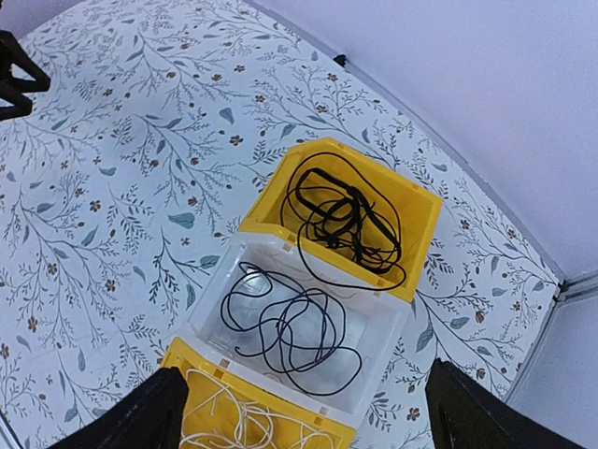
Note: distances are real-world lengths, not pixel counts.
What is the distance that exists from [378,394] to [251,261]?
0.656 feet

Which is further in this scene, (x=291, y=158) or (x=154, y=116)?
(x=154, y=116)

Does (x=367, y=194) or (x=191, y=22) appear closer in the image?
(x=367, y=194)

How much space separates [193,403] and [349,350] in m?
0.173

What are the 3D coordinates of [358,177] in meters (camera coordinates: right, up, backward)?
(0.062, 0.048, -0.336)

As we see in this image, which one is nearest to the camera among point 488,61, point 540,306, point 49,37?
point 488,61

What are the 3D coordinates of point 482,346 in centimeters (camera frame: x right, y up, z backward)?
(23.2, -15.7, -33.8)

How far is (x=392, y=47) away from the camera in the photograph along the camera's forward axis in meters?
0.426

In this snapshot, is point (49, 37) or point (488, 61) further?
point (49, 37)

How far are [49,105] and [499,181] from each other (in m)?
0.738

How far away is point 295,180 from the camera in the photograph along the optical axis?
13.85 inches

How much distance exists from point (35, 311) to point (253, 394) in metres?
0.287

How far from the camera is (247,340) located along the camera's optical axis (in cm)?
30.8

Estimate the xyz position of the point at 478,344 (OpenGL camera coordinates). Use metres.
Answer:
(0.226, -0.154, -0.339)

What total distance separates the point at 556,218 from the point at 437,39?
318 millimetres

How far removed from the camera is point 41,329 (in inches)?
10.78

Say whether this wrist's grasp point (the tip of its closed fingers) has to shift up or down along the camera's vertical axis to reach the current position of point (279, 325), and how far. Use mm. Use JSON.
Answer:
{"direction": "down", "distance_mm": 53}

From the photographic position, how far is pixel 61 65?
42.1 centimetres

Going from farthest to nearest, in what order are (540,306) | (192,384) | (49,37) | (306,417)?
(49,37) > (540,306) > (192,384) > (306,417)

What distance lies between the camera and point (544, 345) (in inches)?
14.57

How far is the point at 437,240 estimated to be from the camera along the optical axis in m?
0.385

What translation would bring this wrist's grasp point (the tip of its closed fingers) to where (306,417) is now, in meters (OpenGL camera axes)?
(0.003, -0.102, -0.127)

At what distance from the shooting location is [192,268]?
13.05 inches

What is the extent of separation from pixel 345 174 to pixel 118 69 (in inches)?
16.26

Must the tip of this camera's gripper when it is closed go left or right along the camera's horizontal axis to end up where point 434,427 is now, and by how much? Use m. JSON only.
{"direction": "right", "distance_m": 0.045}

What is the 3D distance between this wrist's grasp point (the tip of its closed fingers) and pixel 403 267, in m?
0.231

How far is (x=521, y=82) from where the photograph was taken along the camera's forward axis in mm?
309
